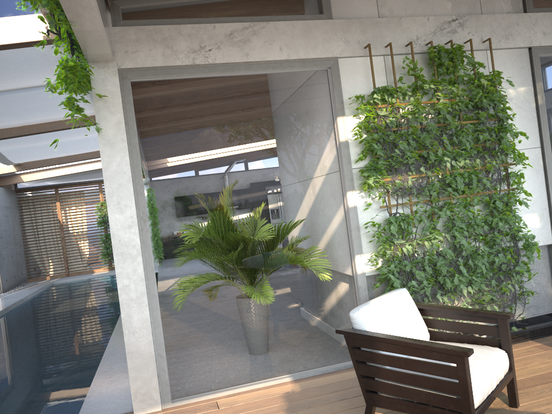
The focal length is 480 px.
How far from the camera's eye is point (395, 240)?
4.05 metres

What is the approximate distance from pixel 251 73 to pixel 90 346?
4.39 m

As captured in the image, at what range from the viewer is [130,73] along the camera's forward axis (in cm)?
371

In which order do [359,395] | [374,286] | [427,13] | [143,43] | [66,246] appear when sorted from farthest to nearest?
[66,246]
[427,13]
[374,286]
[143,43]
[359,395]

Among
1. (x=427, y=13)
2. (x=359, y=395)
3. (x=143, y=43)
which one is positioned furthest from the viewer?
(x=427, y=13)

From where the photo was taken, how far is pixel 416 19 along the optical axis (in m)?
4.30

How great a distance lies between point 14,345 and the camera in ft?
22.8

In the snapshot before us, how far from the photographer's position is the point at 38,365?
575 cm

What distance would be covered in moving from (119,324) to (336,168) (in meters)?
4.69

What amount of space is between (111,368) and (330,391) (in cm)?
256

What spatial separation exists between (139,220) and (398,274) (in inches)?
85.1

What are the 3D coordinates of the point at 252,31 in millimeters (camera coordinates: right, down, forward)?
(-197, -1444, 3934)

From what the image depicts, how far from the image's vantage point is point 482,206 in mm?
4444

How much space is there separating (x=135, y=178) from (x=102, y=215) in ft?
43.8

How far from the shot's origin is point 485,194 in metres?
4.36

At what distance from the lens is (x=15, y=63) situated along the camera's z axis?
5.52 meters

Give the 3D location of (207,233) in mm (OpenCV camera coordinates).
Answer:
(-551, 211, 3859)

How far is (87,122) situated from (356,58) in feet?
7.57

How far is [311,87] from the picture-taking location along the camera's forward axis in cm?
410

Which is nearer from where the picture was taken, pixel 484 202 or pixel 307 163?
pixel 307 163

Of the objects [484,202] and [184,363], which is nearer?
[184,363]

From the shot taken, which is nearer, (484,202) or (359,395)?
(359,395)

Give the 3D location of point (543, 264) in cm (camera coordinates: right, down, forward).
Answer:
(262, 56, 467)
